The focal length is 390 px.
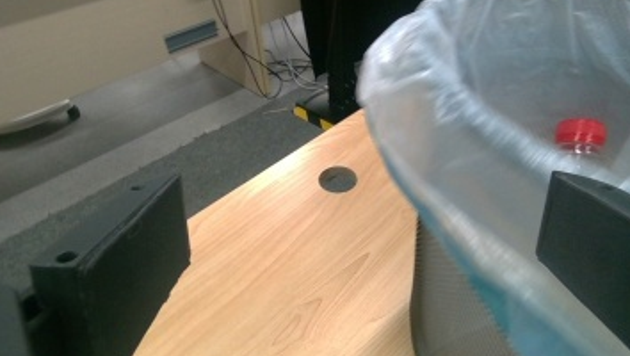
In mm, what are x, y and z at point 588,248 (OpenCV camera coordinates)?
(57, 15, 80)

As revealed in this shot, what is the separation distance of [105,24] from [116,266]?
142.8cm

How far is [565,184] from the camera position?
85mm

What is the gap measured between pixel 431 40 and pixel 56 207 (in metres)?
1.547

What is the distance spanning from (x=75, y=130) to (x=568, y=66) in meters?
1.909

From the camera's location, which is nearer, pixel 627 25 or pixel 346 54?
pixel 627 25

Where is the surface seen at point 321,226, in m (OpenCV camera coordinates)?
(0.007, 0.056, 0.450)

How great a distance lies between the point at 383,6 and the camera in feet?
4.311

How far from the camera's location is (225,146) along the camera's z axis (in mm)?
1575

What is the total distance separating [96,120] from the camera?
1758 millimetres

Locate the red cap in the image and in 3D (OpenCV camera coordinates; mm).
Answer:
(581, 132), at (195, -33, 277)

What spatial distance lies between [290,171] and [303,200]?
56 mm

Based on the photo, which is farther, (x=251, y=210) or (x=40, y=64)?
(x=40, y=64)

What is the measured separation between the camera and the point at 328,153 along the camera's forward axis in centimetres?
54.4

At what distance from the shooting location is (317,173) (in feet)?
1.695

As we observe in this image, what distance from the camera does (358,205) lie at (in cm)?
47.0

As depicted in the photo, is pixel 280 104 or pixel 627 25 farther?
pixel 280 104

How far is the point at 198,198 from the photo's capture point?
4.484 feet
